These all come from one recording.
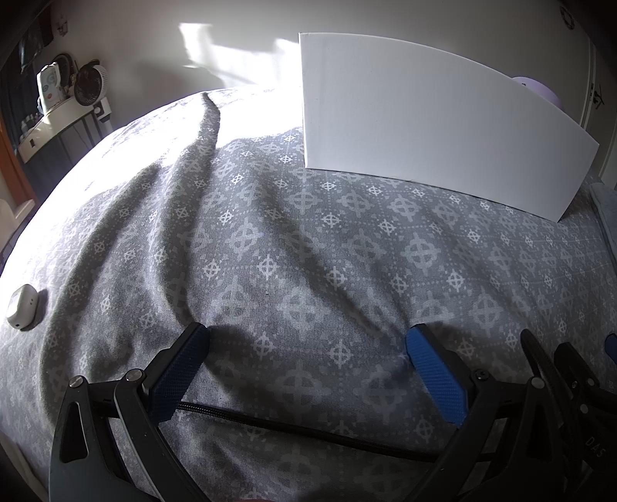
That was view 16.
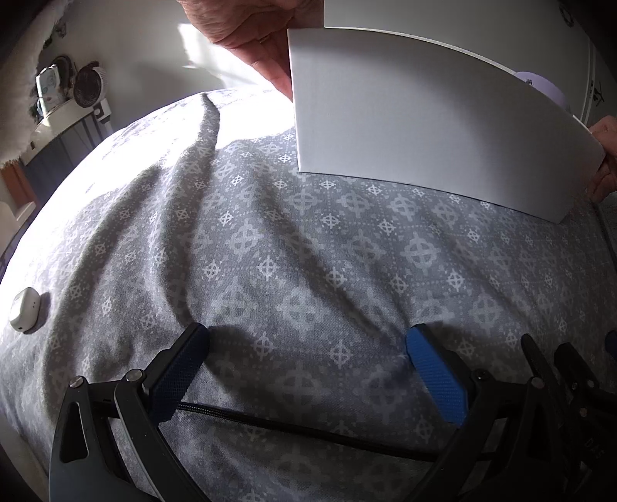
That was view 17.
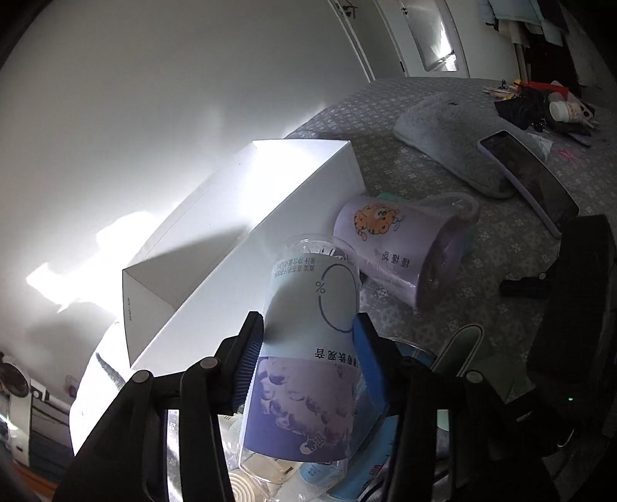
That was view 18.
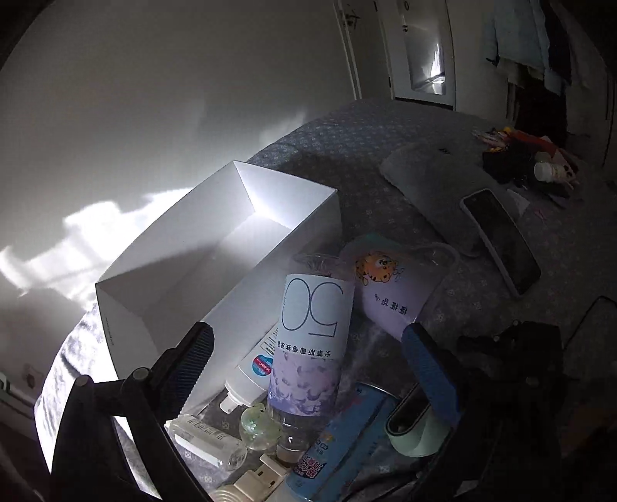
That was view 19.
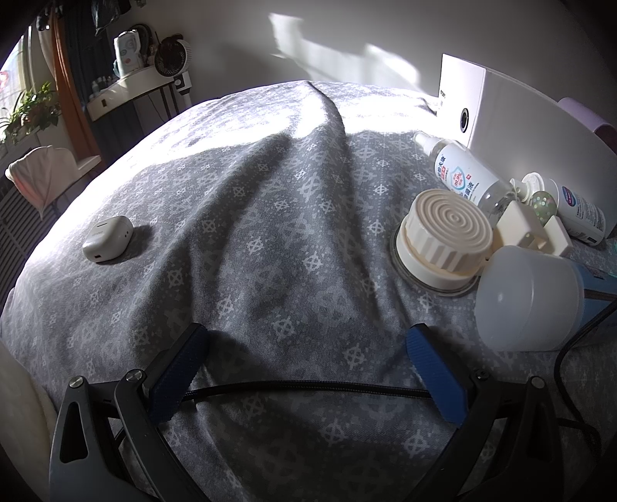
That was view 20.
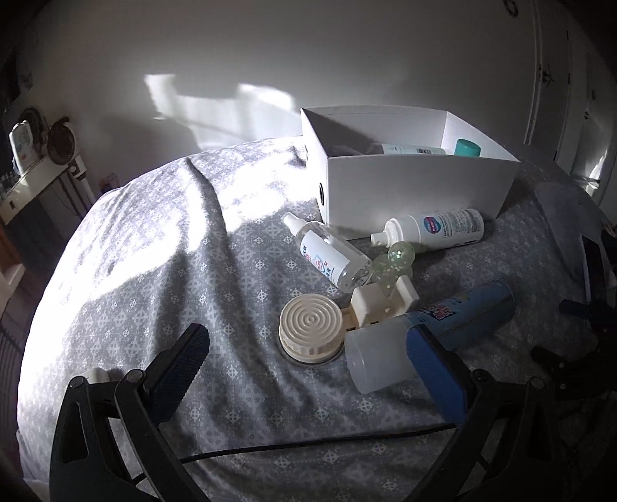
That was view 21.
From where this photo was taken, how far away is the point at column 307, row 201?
33.1 cm.
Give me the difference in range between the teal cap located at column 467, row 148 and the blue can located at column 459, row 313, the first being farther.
9.8 cm.
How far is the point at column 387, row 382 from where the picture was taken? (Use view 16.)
9.7 cm.
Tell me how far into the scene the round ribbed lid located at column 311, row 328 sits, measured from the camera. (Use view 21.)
18.3 cm.
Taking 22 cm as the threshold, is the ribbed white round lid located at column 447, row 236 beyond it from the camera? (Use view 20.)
No.
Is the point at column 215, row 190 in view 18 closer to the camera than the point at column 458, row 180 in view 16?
No.
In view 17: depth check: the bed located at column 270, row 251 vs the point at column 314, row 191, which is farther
The point at column 314, row 191.
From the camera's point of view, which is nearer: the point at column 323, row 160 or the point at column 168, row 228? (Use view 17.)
The point at column 168, row 228.
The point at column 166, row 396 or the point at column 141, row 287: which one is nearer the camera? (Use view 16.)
The point at column 166, row 396.
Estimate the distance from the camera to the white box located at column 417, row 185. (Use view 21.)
23.1 cm.
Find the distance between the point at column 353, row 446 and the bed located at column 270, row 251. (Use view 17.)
11.0 cm.
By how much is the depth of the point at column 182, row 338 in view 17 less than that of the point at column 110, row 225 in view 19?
48.5 cm.
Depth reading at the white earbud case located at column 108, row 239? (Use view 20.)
12.4 cm.
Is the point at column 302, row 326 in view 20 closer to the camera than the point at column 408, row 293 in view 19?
Yes.
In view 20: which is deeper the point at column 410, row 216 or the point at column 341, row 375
The point at column 410, row 216.
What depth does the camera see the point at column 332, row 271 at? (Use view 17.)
13.0 cm.
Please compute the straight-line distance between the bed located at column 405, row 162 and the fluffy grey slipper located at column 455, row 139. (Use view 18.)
10.0 cm.
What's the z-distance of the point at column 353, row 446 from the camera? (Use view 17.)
8.2 cm.
